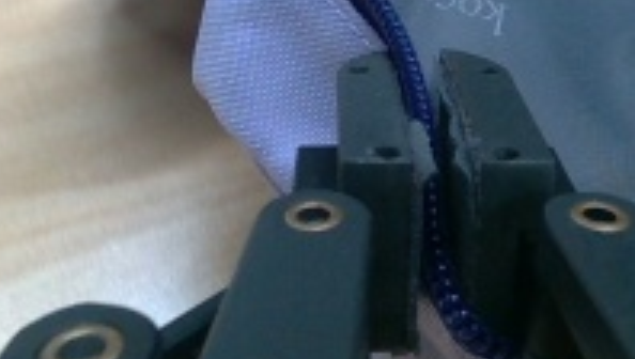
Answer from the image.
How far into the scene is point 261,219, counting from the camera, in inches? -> About 3.0 inches
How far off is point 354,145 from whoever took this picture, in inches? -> About 3.3 inches
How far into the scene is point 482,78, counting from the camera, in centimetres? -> About 10.1 centimetres
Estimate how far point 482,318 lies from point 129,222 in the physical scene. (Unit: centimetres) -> About 12.3 centimetres
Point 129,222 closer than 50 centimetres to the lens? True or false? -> True
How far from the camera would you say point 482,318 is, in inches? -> About 3.5 inches
